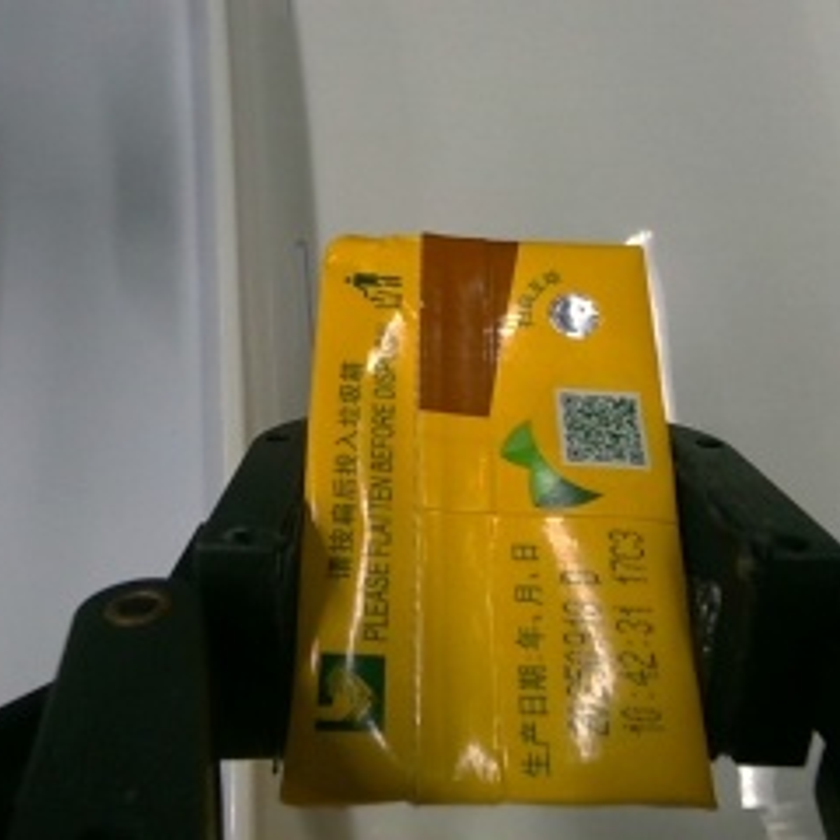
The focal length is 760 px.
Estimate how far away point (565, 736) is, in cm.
7.4
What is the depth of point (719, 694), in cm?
7.6
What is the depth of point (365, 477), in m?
0.083
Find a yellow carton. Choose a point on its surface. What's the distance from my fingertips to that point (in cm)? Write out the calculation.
Where the fingertips would meet: pixel (468, 464), depth ≈ 11.2 cm
Yellow carton: pixel (498, 687), depth ≈ 7.5 cm
Ahead = object depth - fingertip depth = 7.5 - 11.2 = -3.7 cm
Right of the fingertips ≈ 0.0 cm
Down from the fingertips ≈ 2.0 cm
Straight-line distance = sqrt(ahead^2 + right^2 + down^2) = sqrt((-3.7)^2 + 0.0^2 + 2.0^2) = 4.2 cm
